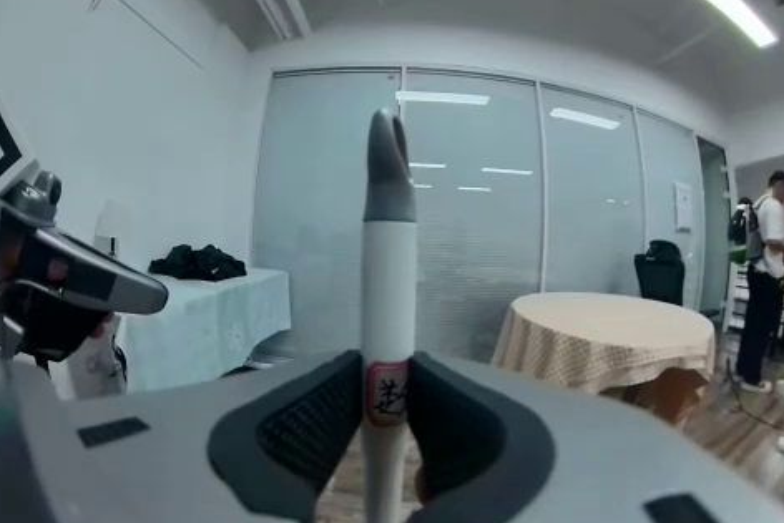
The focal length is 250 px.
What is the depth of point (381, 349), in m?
0.094
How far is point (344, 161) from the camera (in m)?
1.755
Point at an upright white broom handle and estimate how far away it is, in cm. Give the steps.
Location: (387, 298)
Endpoints: (362, 357), (409, 357)
Apparent size = 409 − 362 = 47 px
True size ≈ 1.9 cm
Depth = focal length × true size / apparent size = 250 × 1.9 / 47 = 10.1 cm
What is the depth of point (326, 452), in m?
0.077
